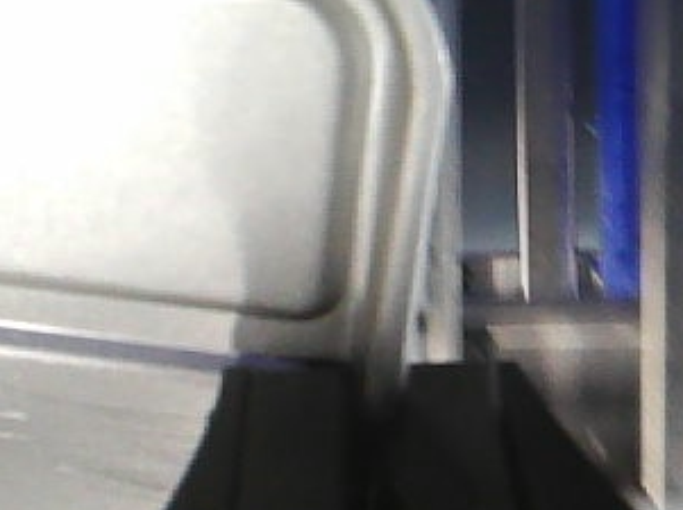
<question>What depth does the camera see the spot at column 214, row 377 at?</question>
<answer>That's 12.6 cm.</answer>
<question>What depth does the camera see the spot at column 414, row 395 at?</question>
<answer>That's 10.5 cm.</answer>
<question>What depth does the camera see the spot at column 638, row 302 at?</question>
<answer>That's 26.8 cm.</answer>
<question>What depth does the camera see the spot at column 459, row 497 at?</question>
<answer>That's 9.2 cm.</answer>
<question>What depth does the camera see the spot at column 37, row 162 at?</question>
<answer>That's 11.5 cm.</answer>
